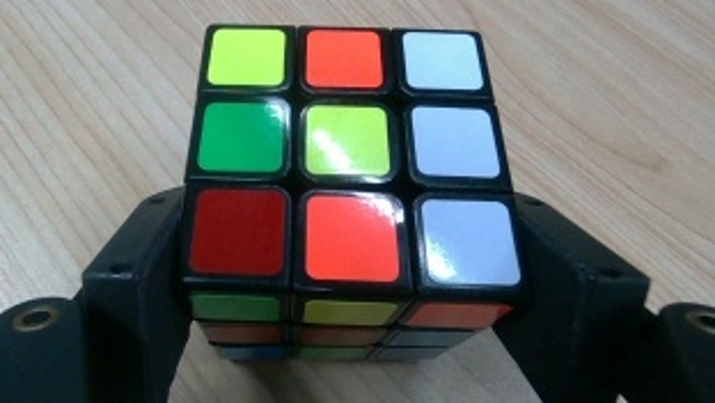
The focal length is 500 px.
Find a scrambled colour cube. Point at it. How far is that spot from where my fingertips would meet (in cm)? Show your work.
Where the fingertips would meet: pixel (327, 230), depth: about 11.2 cm
Scrambled colour cube: pixel (351, 143), depth: about 7.7 cm
Ahead = object depth - fingertip depth = 7.7 - 11.2 = -3.5 cm
Right of the fingertips: about 0.1 cm
Down from the fingertips: about -1.5 cm
Straight-line distance = sqrt(ahead^2 + right^2 + down^2) = sqrt((-3.5)^2 + 0.1^2 + (-1.5)^2) = 3.8 cm
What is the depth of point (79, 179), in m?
0.149
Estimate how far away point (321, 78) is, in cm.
8.1
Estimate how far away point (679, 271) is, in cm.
15.1
